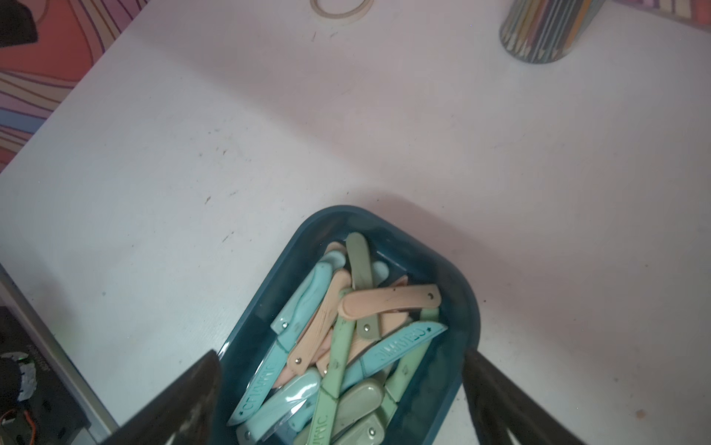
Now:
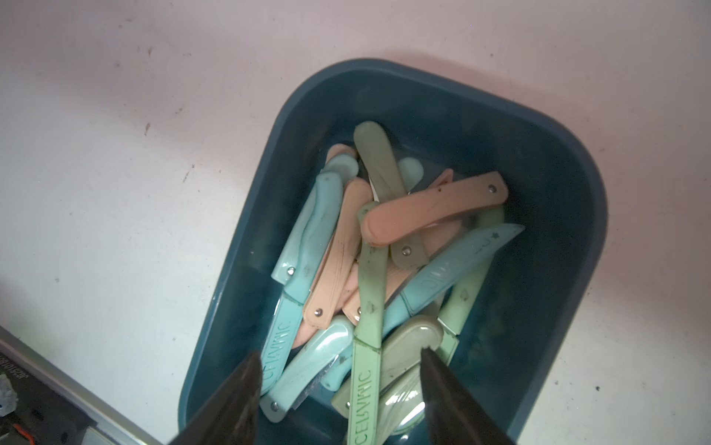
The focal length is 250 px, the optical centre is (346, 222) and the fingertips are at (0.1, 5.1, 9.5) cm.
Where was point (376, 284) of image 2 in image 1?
[343, 347]
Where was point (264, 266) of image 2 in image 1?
[266, 317]
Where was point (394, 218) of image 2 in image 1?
[361, 303]
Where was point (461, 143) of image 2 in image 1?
[414, 260]
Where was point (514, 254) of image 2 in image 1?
[439, 345]
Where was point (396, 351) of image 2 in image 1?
[348, 403]
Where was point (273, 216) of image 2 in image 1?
[280, 283]
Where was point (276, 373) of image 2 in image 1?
[255, 406]
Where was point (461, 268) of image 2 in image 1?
[403, 349]
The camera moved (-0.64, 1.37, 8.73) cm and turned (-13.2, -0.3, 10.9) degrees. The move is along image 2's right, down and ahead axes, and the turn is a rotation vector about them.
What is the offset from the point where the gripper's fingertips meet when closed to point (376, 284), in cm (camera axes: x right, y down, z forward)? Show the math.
Same point in image 1: (343, 347)
Lens distortion: small, but non-square pixels can throw off triangulation
Estimated depth ≈ 17.2 cm
Right of the camera ≈ 2.1 cm
Down from the camera ≈ 4.0 cm
From the fingertips = (right, down, depth) − fingertips = (2.1, 4.0, 17.2) − (0.1, 5.1, 9.5) = (2.0, -1.1, 7.7) cm
Between the fingers? no
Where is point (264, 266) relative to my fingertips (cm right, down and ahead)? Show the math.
Same point in image 1: (266, 317)
Lens distortion: small
With the camera's turn undone = (266, 317) rotated by (13.2, 0.3, -10.9) degrees = (285, 268)
Disparity in x = 285 − 264 = 21 px
Pixels from centre = 285 − 346 = -61 px
Depth = (focal length × move right − pixels from centre × move ahead) / disparity = (250 × (-0.64) − (-61) × 8.73) / 21 = (-160 − (-532.53)) / 21 = 372.53 / 21 = 17.7 cm
Right of the camera = (x − centre x) × depth / focal length = (264 − 346) × 17.7 / 250 = -5.8 cm
Down from the camera = (y − centre y) × depth / focal length = (266 − 222) × 17.7 / 250 = 3.1 cm
From the fingertips = (right, down, depth) − fingertips = (-5.8, 3.1, 17.7) − (0.1, 5.1, 9.5) = (-5.9, -2.0, 8.2) cm
Between the fingers? no
